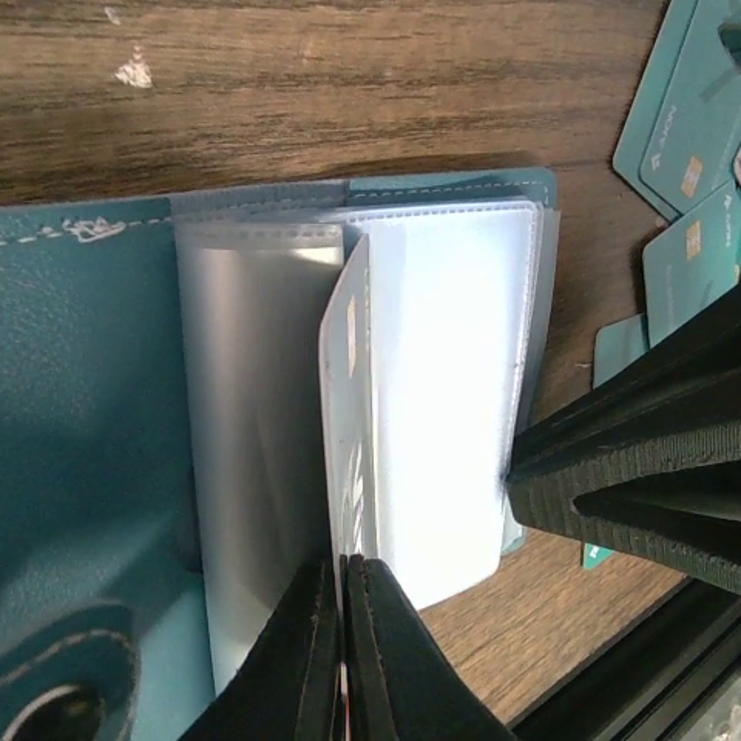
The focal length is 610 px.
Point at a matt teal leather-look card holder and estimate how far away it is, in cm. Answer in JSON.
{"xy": [22, 590], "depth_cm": 10.1}
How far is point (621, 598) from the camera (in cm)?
23.0
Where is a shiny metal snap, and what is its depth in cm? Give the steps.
Pixel: (64, 713)
Endpoints: (19, 713), (102, 713)
Size in the image = 102 − 19 = 83 px
True size ≈ 1.5 cm
Depth = focal length × true size ÷ size in the image = 610 × 1.5 ÷ 83 = 11.0 cm
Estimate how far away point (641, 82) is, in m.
0.16
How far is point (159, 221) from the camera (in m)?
0.10
